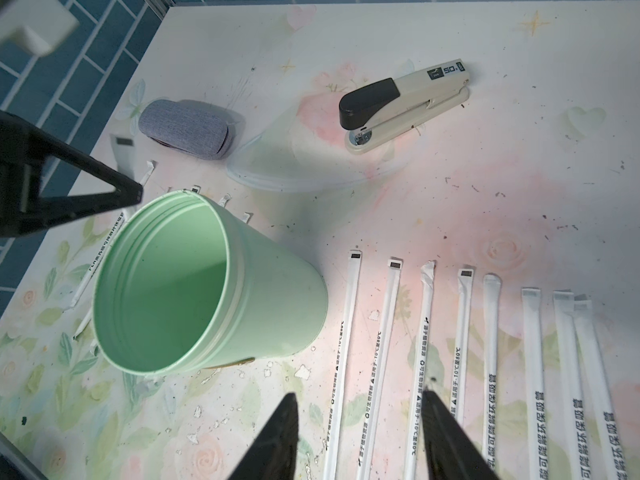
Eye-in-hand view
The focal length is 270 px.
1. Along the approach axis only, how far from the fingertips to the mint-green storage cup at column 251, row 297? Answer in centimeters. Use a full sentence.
The gripper's remaining advance to be level with the mint-green storage cup at column 251, row 297 is 7.9 cm.
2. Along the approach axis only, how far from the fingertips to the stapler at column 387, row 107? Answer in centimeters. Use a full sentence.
The gripper's remaining advance to be level with the stapler at column 387, row 107 is 26.5 cm.
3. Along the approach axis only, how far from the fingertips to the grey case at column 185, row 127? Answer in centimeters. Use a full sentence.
The gripper's remaining advance to be level with the grey case at column 185, row 127 is 35.0 cm.
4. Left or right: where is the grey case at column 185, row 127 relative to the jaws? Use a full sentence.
Relative to the gripper, the grey case at column 185, row 127 is on the left.
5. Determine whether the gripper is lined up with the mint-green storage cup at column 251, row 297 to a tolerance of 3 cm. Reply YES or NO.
NO.
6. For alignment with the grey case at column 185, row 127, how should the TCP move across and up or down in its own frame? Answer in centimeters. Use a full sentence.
Aligning the claw with the grey case at column 185, row 127 in the gripper's own frame takes 24.2 cm left and 6.1 cm up.
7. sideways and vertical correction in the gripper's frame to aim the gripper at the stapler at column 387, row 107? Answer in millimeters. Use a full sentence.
Aligning the claw with the stapler at column 387, row 107 in the tool frame takes 35 mm right and 86 mm up.
